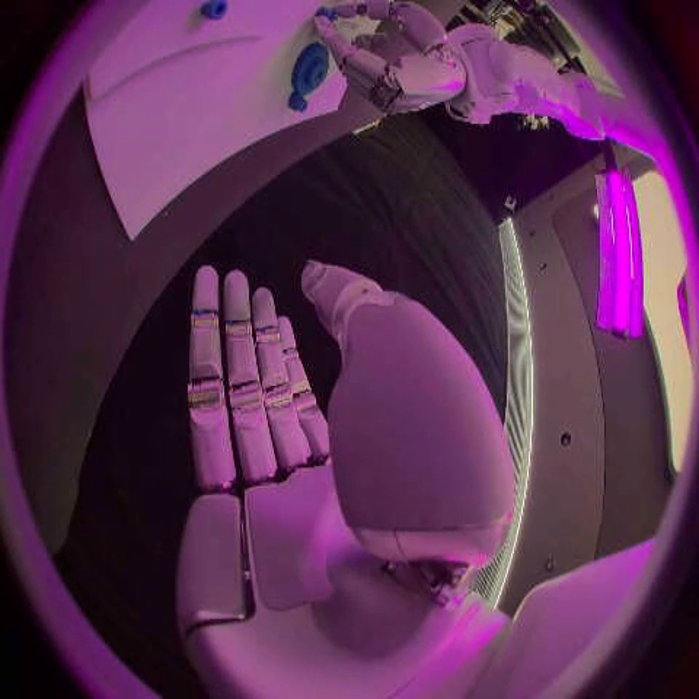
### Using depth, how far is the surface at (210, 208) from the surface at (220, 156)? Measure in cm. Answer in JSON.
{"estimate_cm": 6.1}

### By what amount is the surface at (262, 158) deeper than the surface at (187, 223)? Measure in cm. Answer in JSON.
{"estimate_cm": 5.5}

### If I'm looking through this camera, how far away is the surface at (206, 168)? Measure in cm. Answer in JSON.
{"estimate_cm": 14.1}

